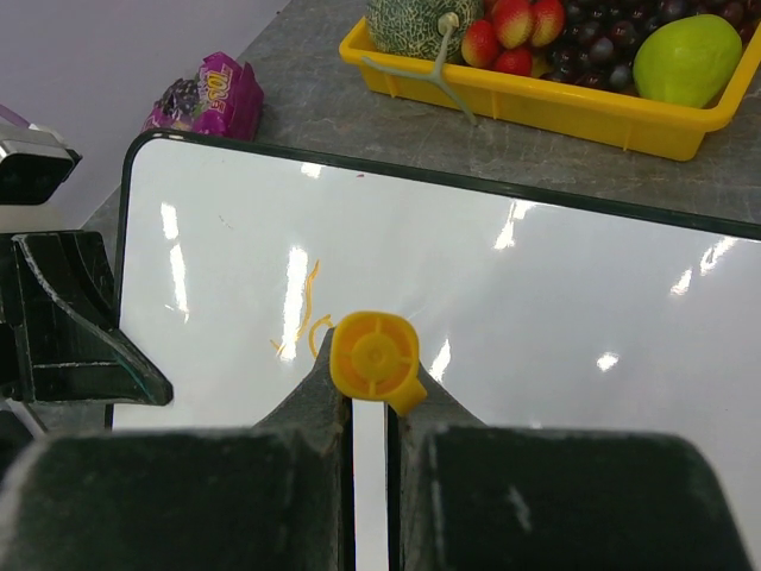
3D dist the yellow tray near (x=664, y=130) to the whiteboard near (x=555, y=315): 263 millimetres.
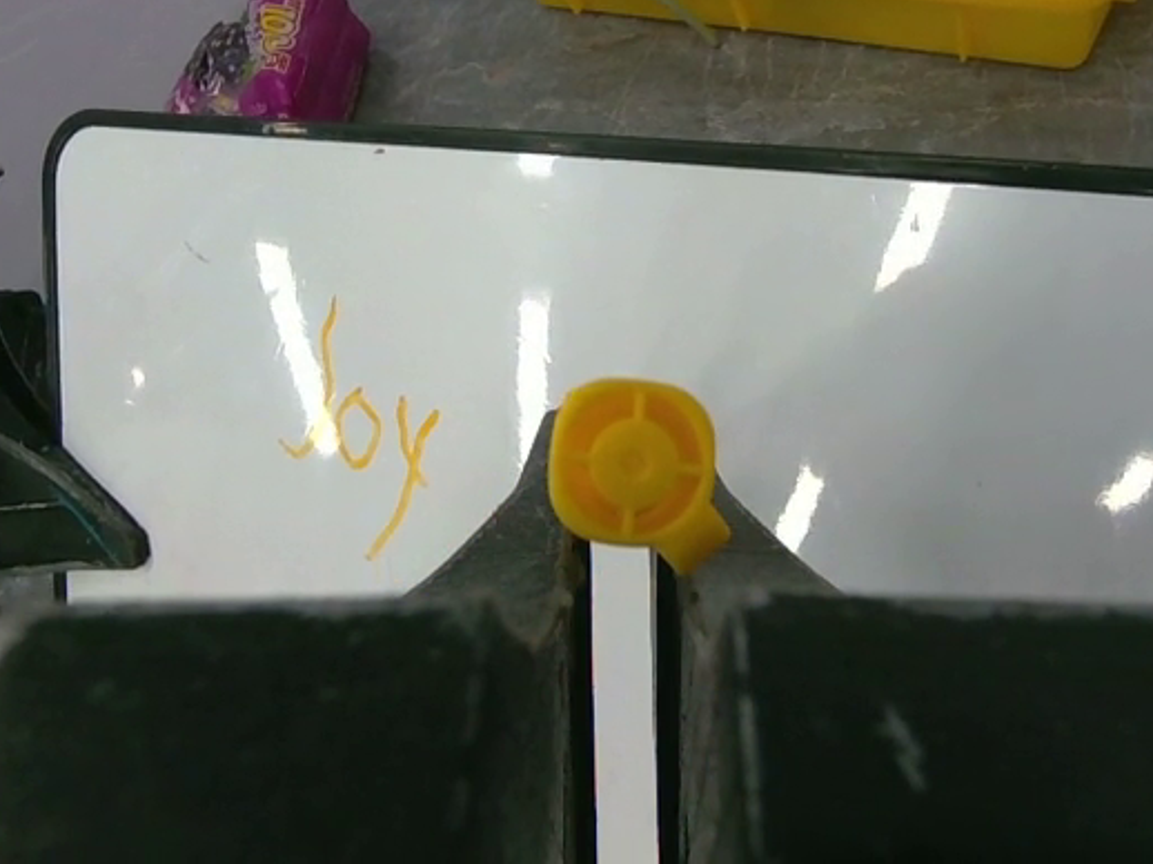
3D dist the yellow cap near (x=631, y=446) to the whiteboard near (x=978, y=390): 128 millimetres.
